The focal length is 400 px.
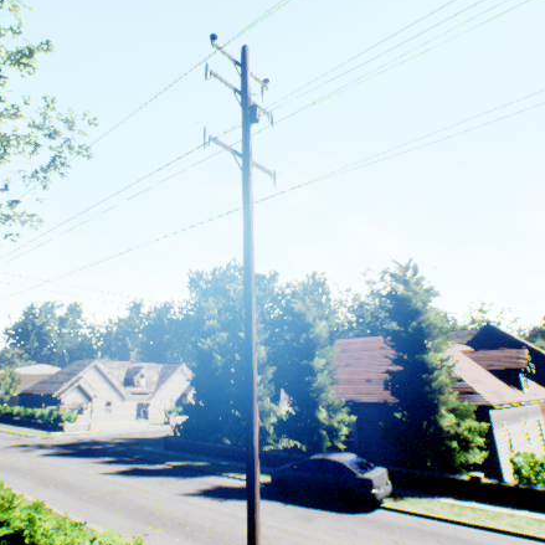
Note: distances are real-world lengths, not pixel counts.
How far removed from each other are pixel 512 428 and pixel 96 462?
24.0 meters

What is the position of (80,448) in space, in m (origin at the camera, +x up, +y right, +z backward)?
(-12.81, -14.28, -29.15)

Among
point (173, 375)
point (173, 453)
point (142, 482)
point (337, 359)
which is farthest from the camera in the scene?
point (173, 375)

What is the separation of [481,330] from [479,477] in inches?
1435

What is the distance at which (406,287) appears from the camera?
74.4 feet

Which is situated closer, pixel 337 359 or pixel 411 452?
pixel 411 452

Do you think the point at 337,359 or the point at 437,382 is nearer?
the point at 437,382

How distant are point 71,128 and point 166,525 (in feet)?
67.2

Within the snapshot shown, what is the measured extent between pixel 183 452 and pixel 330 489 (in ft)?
47.1

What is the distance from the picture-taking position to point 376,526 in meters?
14.5

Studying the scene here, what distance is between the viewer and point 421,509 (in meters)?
16.2

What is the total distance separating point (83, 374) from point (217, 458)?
32874 millimetres

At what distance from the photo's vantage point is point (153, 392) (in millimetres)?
58808

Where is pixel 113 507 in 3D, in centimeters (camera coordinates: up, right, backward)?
(-887, -618, -1556)

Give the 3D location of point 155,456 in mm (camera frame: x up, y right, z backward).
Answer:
(-11689, -7705, -26217)

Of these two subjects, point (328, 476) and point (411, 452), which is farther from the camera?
point (411, 452)

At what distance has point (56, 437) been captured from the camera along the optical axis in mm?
35146

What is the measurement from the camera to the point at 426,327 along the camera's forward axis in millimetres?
21028

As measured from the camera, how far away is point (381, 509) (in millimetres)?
16528

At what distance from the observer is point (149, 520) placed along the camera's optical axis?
46.5ft

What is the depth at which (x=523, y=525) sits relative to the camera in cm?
1481

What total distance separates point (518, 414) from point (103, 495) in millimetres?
23962

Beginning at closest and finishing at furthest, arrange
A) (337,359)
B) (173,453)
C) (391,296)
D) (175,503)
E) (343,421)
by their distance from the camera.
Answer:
(175,503) < (391,296) < (343,421) < (173,453) < (337,359)
